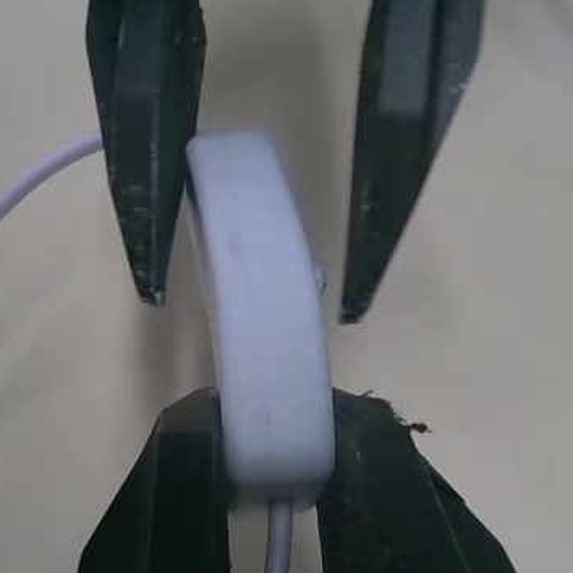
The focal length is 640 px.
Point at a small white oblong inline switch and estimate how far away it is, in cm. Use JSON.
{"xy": [250, 238], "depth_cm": 8.4}
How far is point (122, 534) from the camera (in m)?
0.067
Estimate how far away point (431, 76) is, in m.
0.085
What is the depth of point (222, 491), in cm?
6.9
